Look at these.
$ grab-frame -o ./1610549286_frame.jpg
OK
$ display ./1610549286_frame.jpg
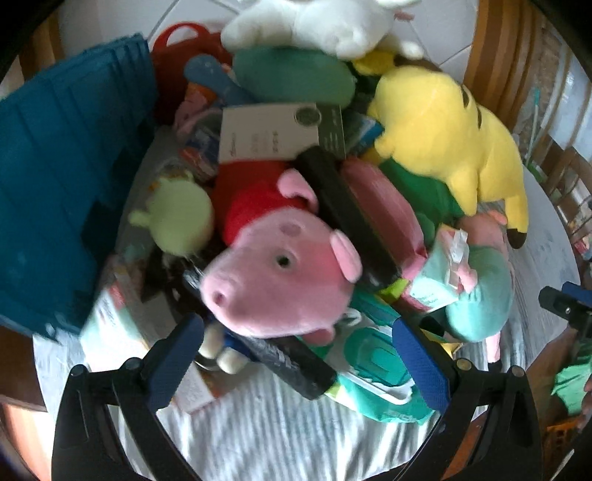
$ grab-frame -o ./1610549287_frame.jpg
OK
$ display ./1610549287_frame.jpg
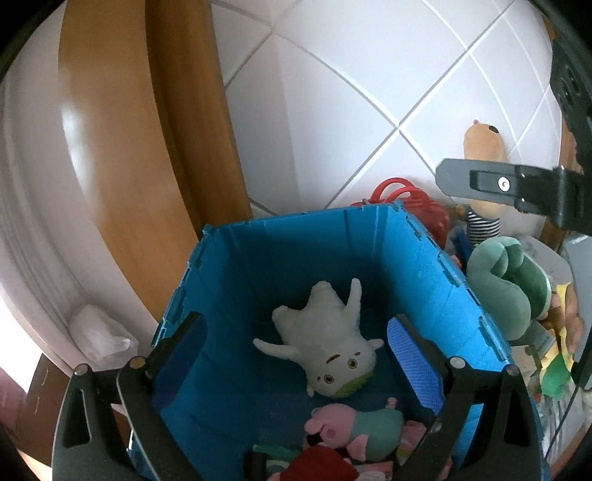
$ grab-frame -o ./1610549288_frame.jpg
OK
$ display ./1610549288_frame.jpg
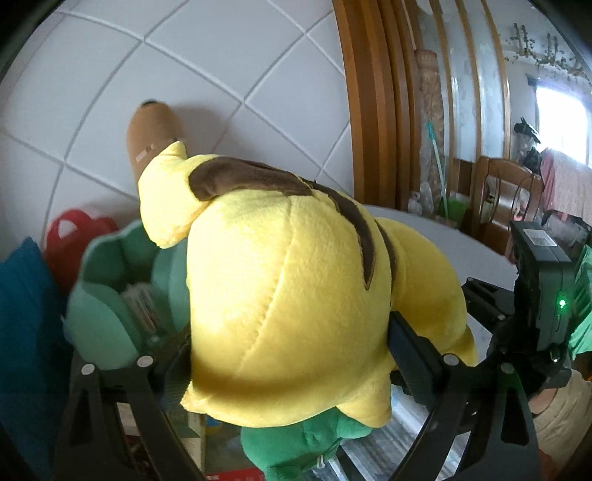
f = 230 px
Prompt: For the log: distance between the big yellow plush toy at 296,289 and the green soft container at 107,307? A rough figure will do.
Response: ~0.28m

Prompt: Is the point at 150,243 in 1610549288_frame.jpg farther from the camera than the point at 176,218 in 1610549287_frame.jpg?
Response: no

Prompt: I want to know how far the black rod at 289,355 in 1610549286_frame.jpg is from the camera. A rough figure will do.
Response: ~0.16m

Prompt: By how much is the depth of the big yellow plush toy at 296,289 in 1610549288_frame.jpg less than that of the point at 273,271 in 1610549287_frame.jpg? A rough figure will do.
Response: 0.42m

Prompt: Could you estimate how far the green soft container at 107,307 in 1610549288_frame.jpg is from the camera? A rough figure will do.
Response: ~0.21m

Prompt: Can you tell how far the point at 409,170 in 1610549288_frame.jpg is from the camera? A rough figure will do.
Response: ~1.03m

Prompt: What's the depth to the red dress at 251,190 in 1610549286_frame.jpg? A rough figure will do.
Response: ~0.18m

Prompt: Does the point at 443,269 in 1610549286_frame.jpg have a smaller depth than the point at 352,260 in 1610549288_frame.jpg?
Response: no

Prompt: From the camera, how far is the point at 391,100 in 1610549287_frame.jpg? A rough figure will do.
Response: ~0.46m

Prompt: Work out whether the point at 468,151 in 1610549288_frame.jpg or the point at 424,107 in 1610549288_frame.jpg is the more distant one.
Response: the point at 468,151 in 1610549288_frame.jpg

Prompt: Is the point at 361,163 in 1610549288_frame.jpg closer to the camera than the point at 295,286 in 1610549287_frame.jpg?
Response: no

